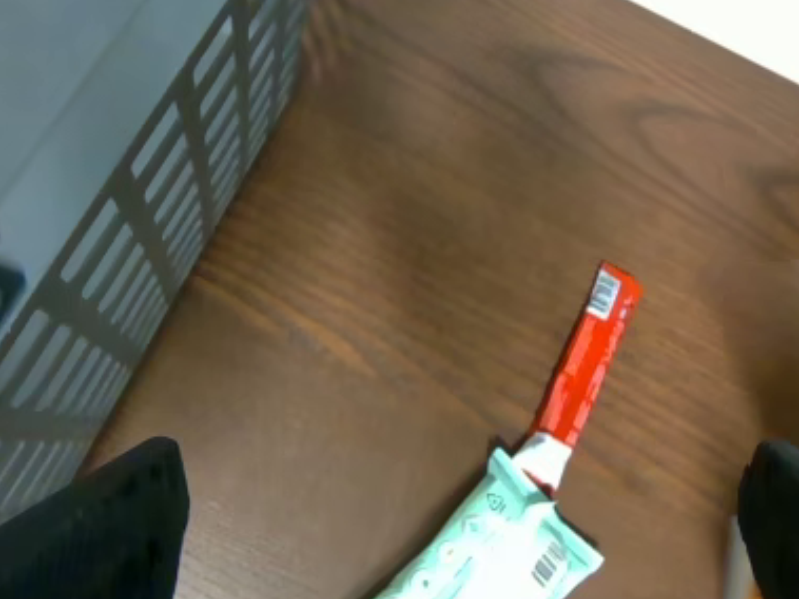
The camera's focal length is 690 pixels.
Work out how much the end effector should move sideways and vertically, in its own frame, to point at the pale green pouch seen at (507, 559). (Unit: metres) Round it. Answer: Right 0.03 metres, down 0.25 metres
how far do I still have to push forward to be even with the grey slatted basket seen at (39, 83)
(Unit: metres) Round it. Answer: About 0.33 metres
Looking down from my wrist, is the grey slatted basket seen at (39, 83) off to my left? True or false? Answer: True
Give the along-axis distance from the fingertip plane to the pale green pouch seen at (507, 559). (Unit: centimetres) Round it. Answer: About 18 centimetres
